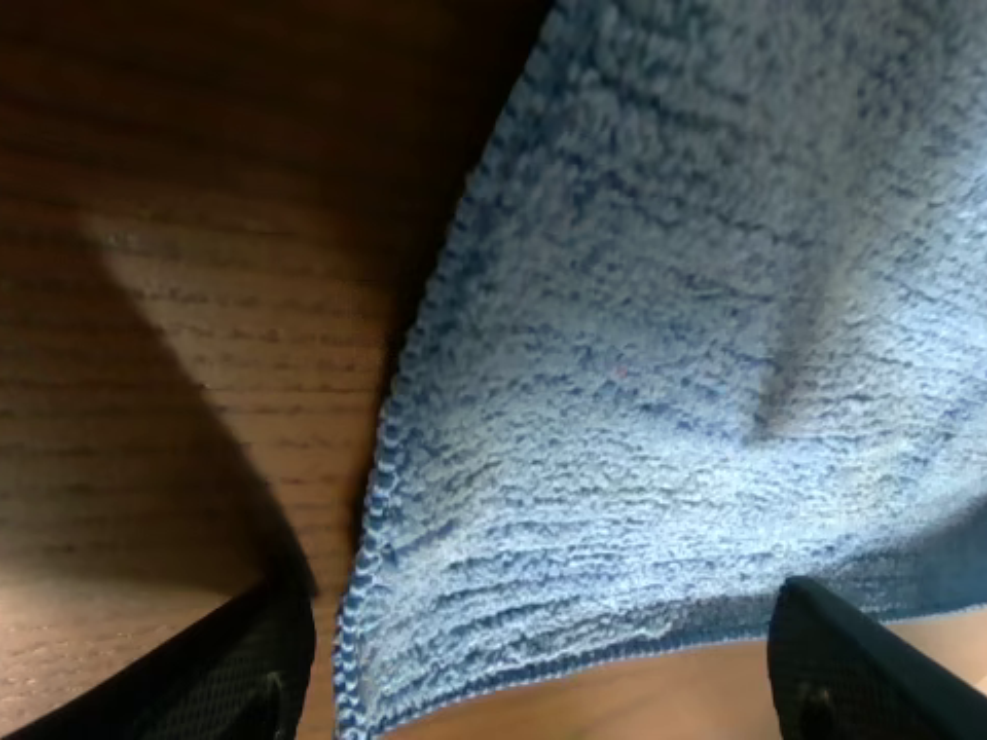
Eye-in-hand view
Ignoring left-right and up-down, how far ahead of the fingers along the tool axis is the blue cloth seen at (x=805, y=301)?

Estimated 2.3 centimetres.

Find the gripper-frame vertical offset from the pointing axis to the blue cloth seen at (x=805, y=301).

It's 3.8 centimetres up.

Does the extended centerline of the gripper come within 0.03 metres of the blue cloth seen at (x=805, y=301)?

no

